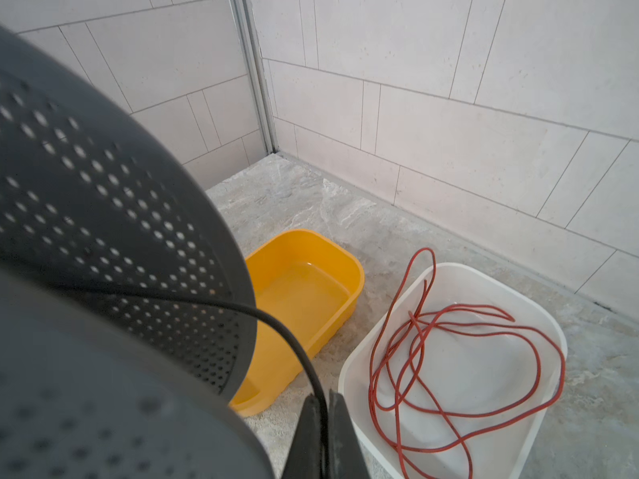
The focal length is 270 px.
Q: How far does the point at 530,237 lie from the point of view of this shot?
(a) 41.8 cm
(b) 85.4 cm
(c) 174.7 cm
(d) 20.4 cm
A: a
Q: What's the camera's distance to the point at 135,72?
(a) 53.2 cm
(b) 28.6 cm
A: a
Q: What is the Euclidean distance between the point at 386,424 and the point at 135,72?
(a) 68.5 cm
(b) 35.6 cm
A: a
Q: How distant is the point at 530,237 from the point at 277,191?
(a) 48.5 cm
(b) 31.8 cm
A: a
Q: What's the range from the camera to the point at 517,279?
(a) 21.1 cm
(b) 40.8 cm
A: b
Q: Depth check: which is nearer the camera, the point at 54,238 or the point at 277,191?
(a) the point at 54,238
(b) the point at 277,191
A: a
